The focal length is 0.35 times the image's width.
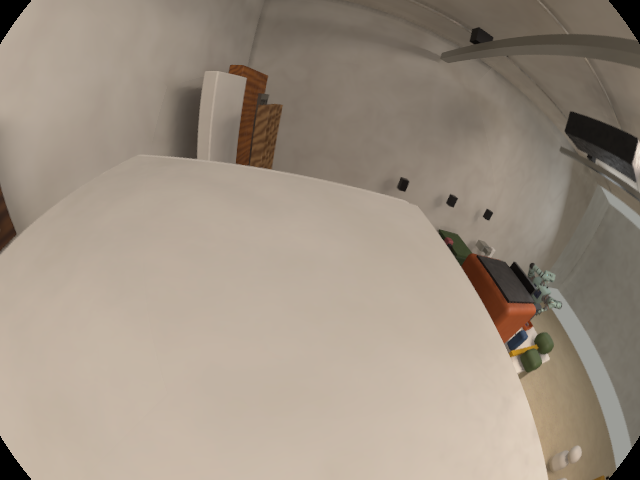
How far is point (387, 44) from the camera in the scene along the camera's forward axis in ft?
5.175

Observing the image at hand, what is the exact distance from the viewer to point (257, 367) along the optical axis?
0.447 feet

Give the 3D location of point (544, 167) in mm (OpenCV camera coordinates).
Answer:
(3477, -1123, 2130)

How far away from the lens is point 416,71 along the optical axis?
1720mm

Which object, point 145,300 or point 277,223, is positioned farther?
point 277,223

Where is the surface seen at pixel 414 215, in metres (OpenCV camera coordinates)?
(0.191, -0.049, 0.428)

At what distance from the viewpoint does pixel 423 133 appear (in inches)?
83.09

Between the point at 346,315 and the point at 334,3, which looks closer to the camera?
the point at 346,315

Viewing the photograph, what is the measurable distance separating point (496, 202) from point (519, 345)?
2.038 metres

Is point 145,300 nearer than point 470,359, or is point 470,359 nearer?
point 145,300

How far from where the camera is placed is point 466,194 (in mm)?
2502

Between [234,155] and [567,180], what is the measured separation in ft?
16.662

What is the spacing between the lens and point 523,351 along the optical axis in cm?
137.4

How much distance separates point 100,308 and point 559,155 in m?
4.662

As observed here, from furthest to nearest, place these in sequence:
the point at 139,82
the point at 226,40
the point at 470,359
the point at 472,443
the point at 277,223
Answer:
the point at 226,40 → the point at 139,82 → the point at 277,223 → the point at 470,359 → the point at 472,443

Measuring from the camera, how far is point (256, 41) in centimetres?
156.4

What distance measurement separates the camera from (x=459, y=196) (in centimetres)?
252.5

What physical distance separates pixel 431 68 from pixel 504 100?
110.0cm

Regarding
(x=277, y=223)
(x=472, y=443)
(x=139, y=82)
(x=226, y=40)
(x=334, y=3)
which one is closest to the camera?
(x=472, y=443)

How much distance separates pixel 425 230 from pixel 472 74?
2.684 m

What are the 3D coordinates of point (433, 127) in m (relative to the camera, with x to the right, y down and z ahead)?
(1.249, -1.238, 2.060)

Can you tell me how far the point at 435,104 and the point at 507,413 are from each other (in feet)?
8.666

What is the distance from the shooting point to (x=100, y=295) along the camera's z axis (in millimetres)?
131
